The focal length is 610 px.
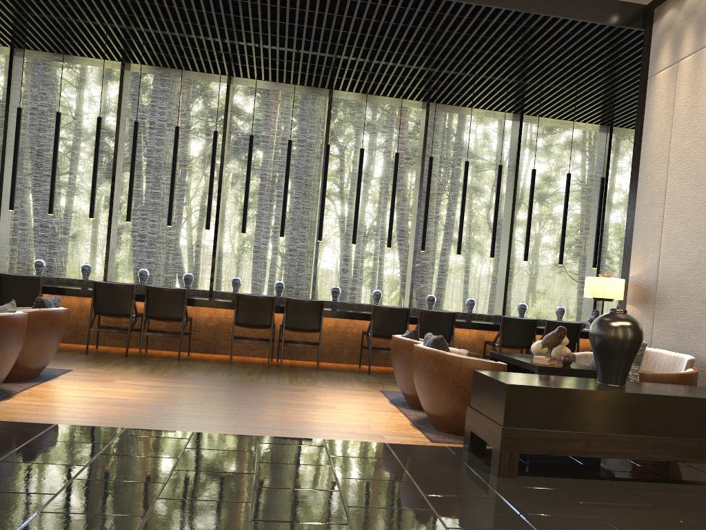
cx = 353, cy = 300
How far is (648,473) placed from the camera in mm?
3753

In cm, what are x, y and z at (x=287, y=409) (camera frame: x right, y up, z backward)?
(-51, -84, -474)

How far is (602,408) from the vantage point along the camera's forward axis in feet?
11.3

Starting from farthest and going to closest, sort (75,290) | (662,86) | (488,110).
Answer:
1. (488,110)
2. (75,290)
3. (662,86)

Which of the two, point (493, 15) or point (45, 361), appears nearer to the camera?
point (45, 361)

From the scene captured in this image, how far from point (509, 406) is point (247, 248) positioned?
62.9 ft

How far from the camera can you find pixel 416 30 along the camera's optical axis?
6.84m

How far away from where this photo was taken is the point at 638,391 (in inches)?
140

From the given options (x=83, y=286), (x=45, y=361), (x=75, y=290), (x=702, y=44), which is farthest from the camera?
(x=83, y=286)

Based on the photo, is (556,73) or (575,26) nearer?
(575,26)

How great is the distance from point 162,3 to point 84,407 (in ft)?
16.1

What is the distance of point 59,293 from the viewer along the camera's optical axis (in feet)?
23.7

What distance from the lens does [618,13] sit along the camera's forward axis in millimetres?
6286

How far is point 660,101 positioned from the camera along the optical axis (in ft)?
19.6

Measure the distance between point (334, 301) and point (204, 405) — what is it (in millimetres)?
4803

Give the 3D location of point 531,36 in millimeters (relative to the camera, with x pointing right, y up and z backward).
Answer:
(1969, 2916, -6742)

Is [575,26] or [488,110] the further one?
[488,110]

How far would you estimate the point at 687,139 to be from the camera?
554cm

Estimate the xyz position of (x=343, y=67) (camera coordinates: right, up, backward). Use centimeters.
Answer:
(-14, 320, -837)

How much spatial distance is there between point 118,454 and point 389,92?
724 cm

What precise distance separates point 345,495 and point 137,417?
6.05ft

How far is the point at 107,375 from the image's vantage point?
5540 mm

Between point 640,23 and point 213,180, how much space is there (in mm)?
5150
